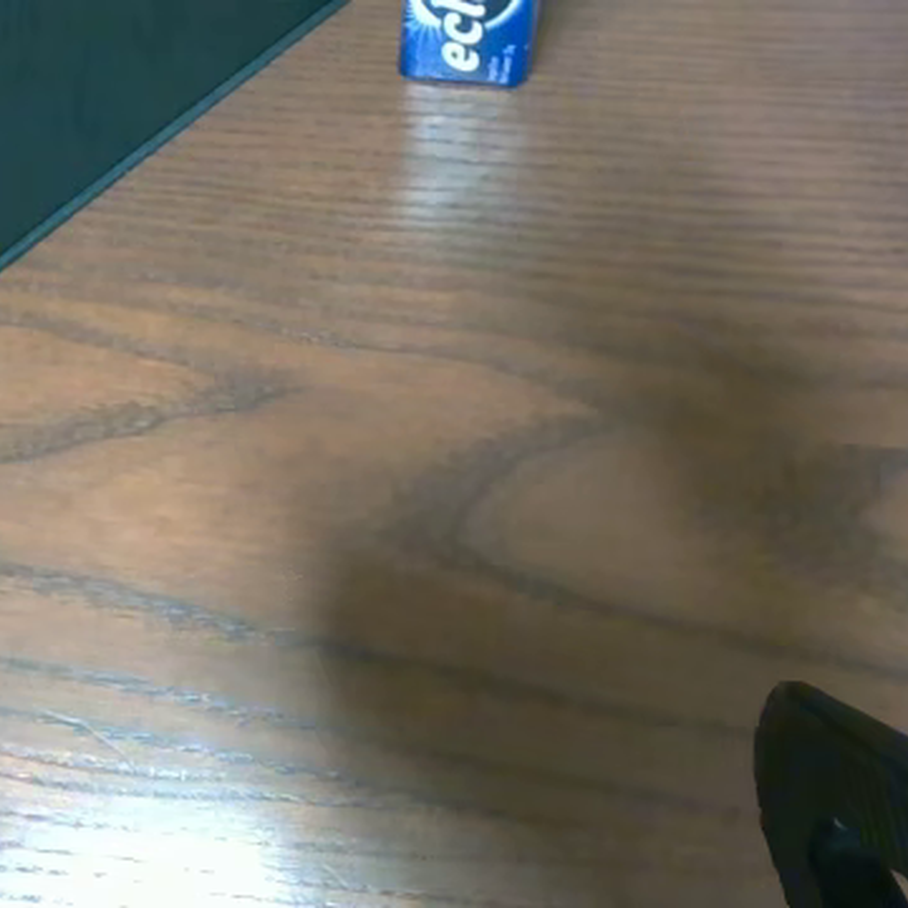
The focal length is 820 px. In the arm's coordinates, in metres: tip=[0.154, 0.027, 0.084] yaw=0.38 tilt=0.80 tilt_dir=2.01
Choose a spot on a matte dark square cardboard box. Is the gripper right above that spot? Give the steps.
Matte dark square cardboard box: pixel (6, 99)
Going straight down, the gripper lands at: (374, 758)
Gap right in the picture ~ -0.090 m
Gap up in the picture ~ 0.154 m
Picture right, in the arm's axes = (cos(yaw), sin(yaw)) = (cos(0.38), sin(0.38)) = (0.929, 0.371)
Picture up, in the arm's axes = (-sin(yaw), cos(yaw)) = (-0.371, 0.929)
Move = gap right * picture right + gap up * picture up = -0.090 * (0.929, 0.371) + 0.154 * (-0.371, 0.929) = (-0.141, 0.110) m
Goal = tip + move = (0.154, 0.027) + (-0.141, 0.110) = (0.013, 0.137) m
Distance to move = sqrt((-0.141)**2 + 0.110**2) = 0.179 m
Lined up (within 0.02 m)? 0.179 >= 0.02, so no
